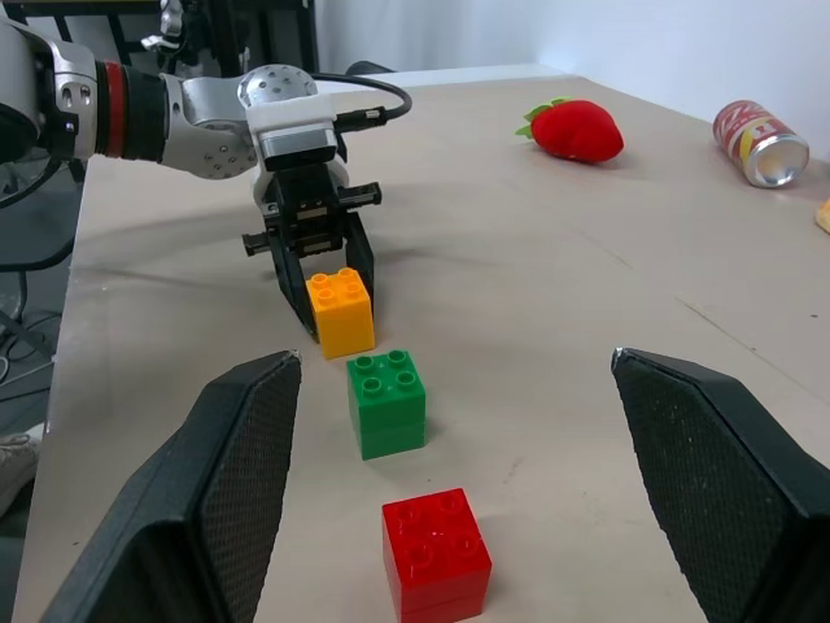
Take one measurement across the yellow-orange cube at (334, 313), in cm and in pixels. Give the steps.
Physical size ≈ 3.0 cm
Endpoints: (315, 318), (369, 306)
Size in the image = √((369 − 315)² + (318 − 306)²) = 55 px
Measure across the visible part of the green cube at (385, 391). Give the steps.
Physical size ≈ 4.6 cm
Endpoints: (379, 355), (396, 451)
Size in the image = √((396 − 379)² + (451 − 355)²) = 97 px
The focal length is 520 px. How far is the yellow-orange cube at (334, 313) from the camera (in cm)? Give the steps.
Depth = focal length × physical size / size in the image = 520 × 3.0 / 55 = 28.4 cm
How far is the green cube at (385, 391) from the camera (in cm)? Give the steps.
Depth = focal length × physical size / size in the image = 520 × 4.6 / 97 = 24.7 cm
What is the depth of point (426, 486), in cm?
23.1
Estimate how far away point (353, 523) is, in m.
0.216
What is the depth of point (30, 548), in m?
0.207
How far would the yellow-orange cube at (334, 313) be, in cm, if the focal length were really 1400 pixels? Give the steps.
Depth = focal length × physical size / size in the image = 1400 × 3.0 / 55 = 76.4 cm
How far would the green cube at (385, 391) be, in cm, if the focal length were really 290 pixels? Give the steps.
Depth = focal length × physical size / size in the image = 290 × 4.6 / 97 = 13.8 cm
